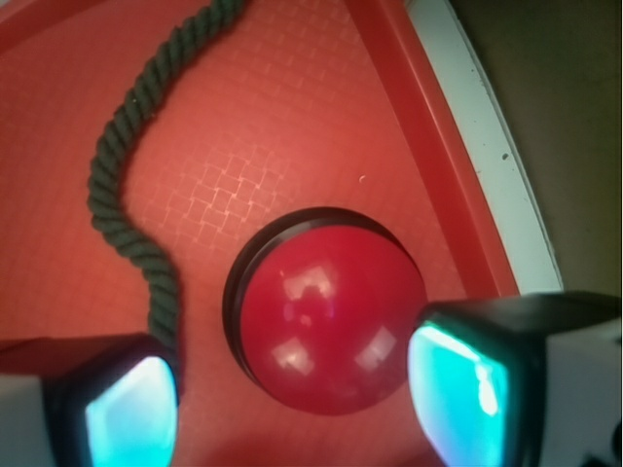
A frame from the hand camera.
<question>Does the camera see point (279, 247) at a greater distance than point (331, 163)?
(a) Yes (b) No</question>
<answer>b</answer>
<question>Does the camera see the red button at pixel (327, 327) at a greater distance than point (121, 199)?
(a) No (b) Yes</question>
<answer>a</answer>
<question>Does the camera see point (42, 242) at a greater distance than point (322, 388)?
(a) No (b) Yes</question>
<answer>b</answer>
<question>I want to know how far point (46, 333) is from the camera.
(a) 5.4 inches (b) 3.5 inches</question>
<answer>a</answer>
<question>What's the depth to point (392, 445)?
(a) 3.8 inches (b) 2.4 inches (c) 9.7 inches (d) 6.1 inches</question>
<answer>d</answer>
